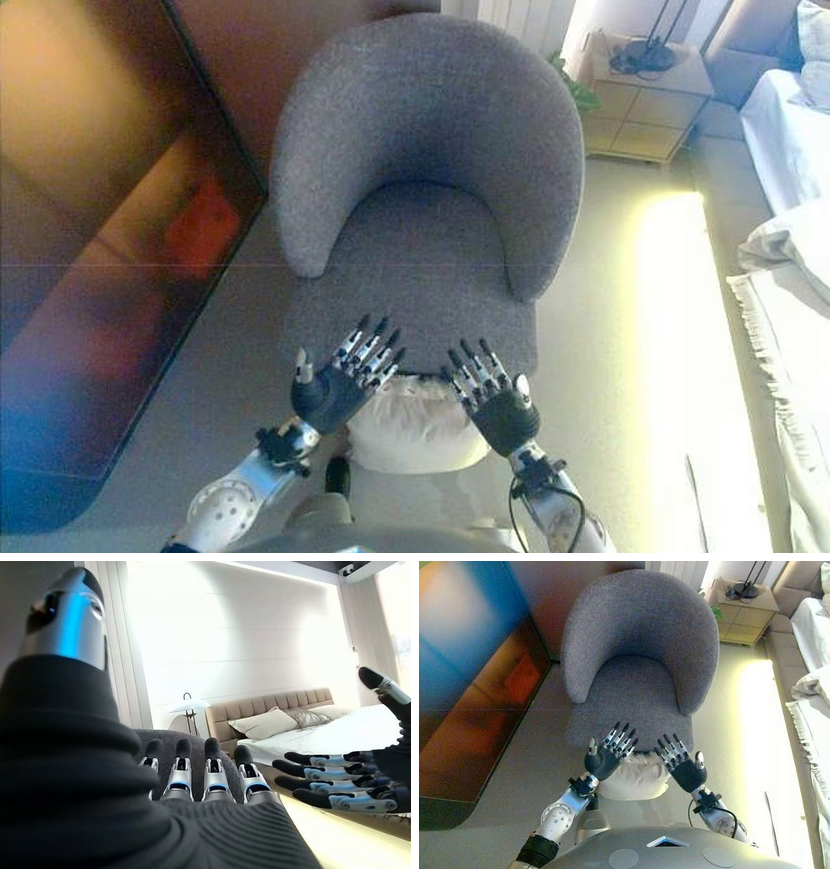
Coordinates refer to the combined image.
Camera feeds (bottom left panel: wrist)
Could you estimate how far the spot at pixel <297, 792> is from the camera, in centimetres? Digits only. 19.8
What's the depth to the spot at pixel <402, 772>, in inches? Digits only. 6.5
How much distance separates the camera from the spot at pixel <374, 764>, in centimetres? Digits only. 18.5
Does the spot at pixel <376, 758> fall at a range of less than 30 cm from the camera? yes
